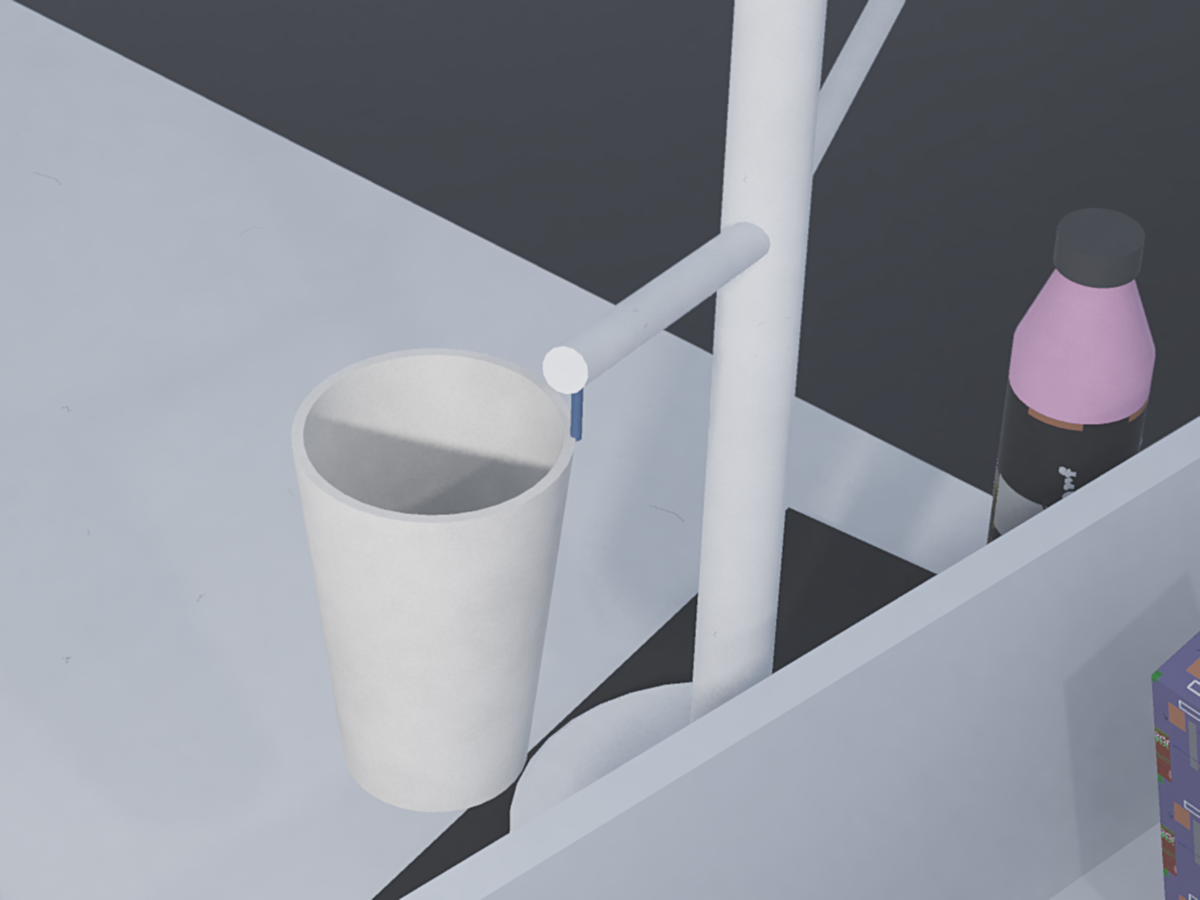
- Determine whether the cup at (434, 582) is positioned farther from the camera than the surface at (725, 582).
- no
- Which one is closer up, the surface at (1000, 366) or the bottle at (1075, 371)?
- the bottle at (1075, 371)
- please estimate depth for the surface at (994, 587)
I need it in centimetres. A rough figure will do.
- 96 centimeters
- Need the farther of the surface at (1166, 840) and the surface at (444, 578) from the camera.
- the surface at (1166, 840)
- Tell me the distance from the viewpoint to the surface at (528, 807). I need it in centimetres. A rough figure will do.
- 110 centimeters
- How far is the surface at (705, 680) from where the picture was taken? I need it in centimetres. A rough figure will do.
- 105 centimeters
